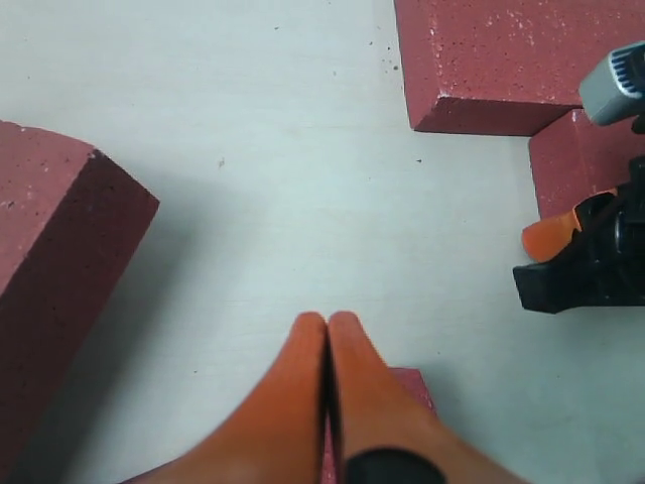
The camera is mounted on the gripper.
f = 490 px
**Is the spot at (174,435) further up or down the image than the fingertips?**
down

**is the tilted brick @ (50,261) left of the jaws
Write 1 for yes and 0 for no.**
1

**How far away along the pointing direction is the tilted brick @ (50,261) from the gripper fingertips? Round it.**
7 cm

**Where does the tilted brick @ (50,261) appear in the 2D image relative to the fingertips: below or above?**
above

